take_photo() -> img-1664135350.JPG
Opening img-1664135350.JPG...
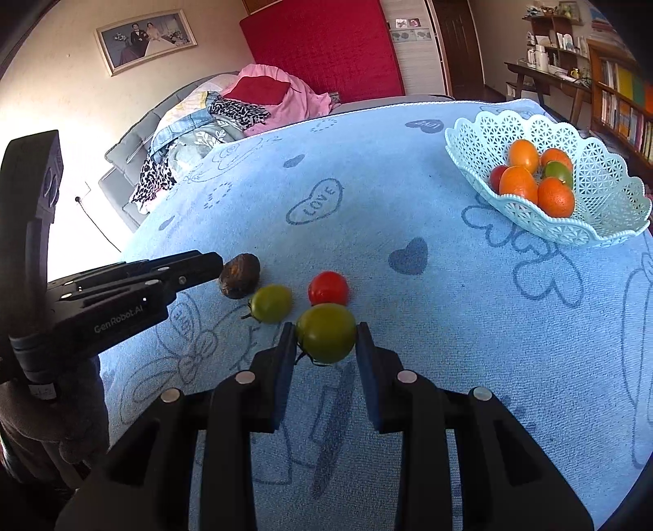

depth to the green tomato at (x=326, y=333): 4 inches
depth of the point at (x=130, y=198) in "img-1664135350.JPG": 50 inches
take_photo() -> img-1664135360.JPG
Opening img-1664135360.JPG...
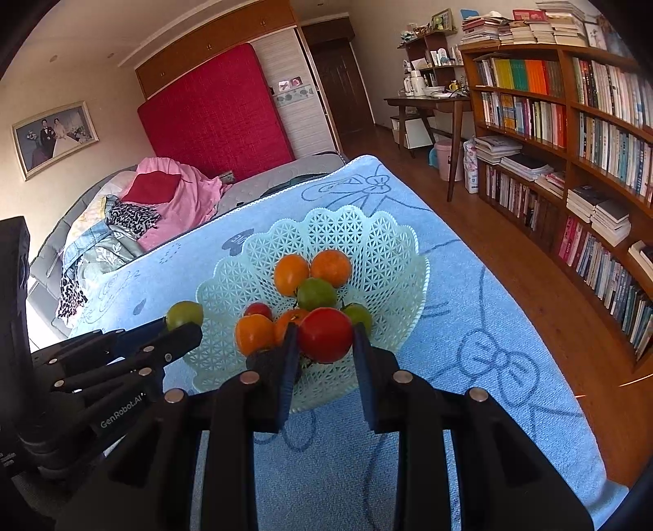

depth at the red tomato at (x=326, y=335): 4 inches
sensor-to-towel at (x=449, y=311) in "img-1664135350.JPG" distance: 6 inches
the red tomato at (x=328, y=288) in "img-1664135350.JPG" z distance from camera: 6 inches
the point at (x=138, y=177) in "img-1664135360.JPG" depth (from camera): 61 inches
